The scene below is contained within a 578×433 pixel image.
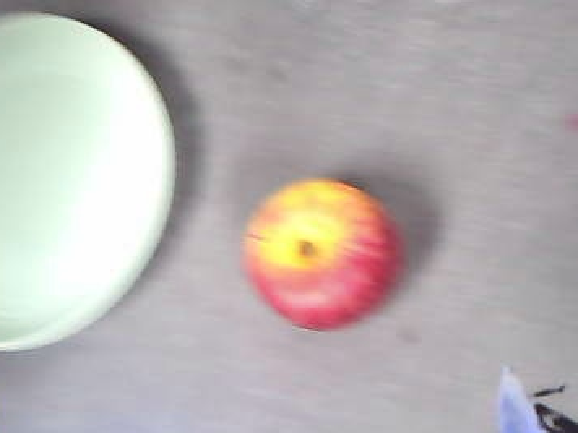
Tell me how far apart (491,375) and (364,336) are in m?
0.064

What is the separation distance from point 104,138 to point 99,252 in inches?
2.78

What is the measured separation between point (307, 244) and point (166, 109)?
14.9cm

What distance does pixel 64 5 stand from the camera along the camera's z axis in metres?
0.468

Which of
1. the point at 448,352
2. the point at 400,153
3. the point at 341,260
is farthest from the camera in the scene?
the point at 400,153

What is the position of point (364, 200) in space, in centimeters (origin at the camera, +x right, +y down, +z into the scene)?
(3.4, -0.7, 33.5)

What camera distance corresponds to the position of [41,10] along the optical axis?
1.547ft

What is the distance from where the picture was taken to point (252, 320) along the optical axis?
1.296ft

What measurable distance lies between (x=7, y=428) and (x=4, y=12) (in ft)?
0.871

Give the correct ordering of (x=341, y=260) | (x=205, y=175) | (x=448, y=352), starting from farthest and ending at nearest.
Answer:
(x=205, y=175)
(x=448, y=352)
(x=341, y=260)

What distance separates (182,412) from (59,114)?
199 millimetres

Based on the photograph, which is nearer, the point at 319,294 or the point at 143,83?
the point at 319,294

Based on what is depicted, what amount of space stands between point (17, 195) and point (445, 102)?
0.260m

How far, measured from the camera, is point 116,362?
0.409m

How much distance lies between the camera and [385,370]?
372 mm

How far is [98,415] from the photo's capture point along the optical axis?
405mm

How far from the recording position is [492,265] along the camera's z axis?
369 millimetres

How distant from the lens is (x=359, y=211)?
328 millimetres

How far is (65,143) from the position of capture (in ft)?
1.463

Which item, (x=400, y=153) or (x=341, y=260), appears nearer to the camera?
(x=341, y=260)

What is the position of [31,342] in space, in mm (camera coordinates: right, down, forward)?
(-145, 71, 402)

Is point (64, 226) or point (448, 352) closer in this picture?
point (448, 352)

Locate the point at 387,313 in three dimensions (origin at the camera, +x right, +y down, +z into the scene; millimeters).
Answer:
(51, 50, 378)
